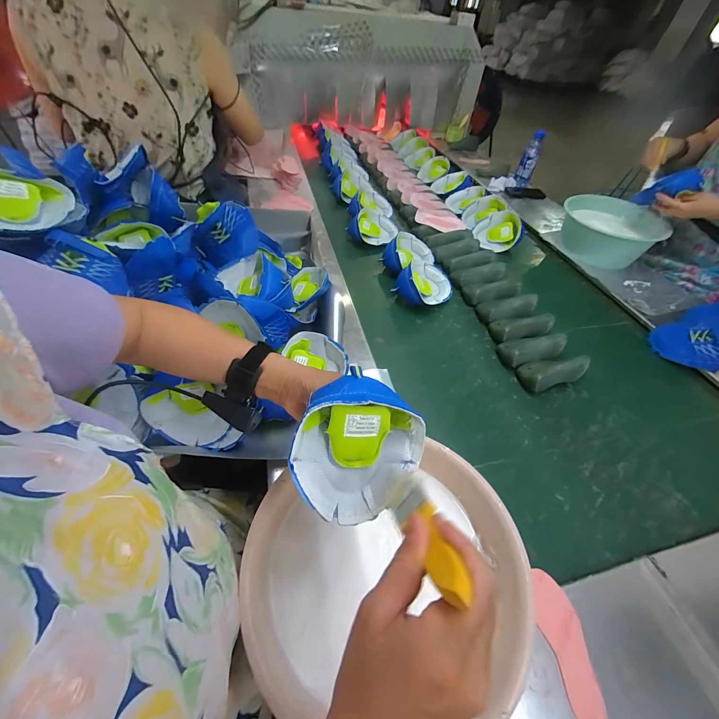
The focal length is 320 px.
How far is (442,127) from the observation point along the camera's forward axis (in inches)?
79.13

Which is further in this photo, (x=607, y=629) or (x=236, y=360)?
(x=607, y=629)

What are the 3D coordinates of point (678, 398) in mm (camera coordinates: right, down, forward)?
(750, 93, 749)

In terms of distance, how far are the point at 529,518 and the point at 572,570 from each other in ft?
0.273

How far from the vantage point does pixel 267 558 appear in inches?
13.98

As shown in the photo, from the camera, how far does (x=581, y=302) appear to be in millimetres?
1001

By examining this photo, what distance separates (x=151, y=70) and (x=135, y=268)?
1.668ft

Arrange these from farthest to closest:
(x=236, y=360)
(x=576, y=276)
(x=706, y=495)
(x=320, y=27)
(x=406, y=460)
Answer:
(x=320, y=27)
(x=576, y=276)
(x=706, y=495)
(x=236, y=360)
(x=406, y=460)

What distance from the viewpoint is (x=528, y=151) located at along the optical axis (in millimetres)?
1411

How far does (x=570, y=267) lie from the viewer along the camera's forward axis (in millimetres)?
1096

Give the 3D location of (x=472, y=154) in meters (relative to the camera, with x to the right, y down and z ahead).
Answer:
(0.651, -1.181, 1.837)

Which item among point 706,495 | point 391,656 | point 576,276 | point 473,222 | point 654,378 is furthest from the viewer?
point 473,222

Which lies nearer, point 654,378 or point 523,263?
point 654,378

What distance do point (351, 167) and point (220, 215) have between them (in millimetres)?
1017

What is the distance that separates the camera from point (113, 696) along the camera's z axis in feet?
0.514

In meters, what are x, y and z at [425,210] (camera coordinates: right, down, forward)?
(0.246, -0.555, 1.188)

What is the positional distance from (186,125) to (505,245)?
103.2cm

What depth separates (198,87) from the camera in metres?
0.785

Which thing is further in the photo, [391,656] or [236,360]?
[236,360]

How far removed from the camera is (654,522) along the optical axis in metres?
0.546

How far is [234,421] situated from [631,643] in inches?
23.37

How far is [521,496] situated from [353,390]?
437 mm

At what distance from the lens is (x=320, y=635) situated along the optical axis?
34.8 centimetres
